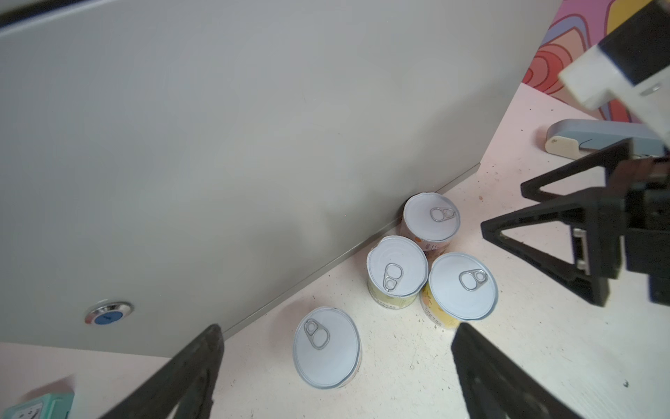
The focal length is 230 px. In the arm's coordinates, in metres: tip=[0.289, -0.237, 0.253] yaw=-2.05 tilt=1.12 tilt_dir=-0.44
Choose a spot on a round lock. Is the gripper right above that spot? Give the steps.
Round lock: pixel (107, 314)
Where the gripper would land: (352, 376)
Error right in the picture ≈ -0.184 m
Error up in the picture ≈ 0.034 m
Picture right, in the arm's axes = (cos(yaw), sin(yaw)) = (cos(-2.05), sin(-2.05)) = (-0.461, -0.887)
Picture up, in the arm's axes = (-sin(yaw), cos(yaw)) = (0.887, -0.461)
Move = error right × picture right + error up × picture up = -0.184 × (-0.461, -0.887) + 0.034 × (0.887, -0.461) = (0.115, 0.148) m
New position = tip + move = (0.289, -0.237) + (0.115, 0.148) = (0.404, -0.089) m
Length of the move = √(0.115² + 0.148²) = 0.187 m
Lined up (within 0.02 m)? 0.187 ≥ 0.02, so no
